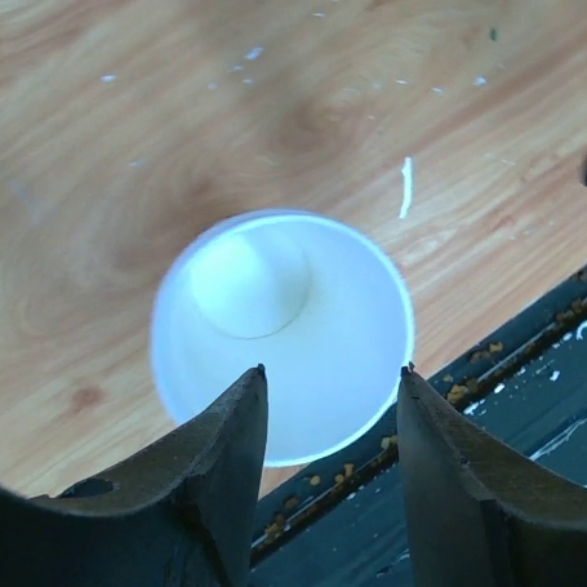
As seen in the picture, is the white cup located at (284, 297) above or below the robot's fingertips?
Above.
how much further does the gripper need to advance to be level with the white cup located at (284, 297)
Around 0.11 m.
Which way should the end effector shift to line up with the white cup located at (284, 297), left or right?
Left.
